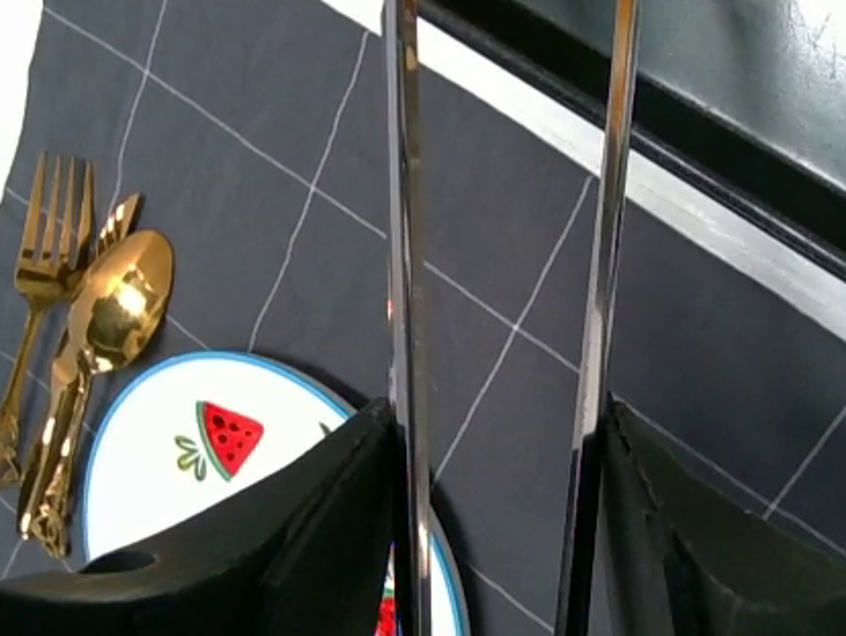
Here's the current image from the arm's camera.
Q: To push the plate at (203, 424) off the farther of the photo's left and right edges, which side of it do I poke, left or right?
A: Left
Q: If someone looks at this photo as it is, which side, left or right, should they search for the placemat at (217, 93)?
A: Left
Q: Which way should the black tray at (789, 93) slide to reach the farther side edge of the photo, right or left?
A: Left
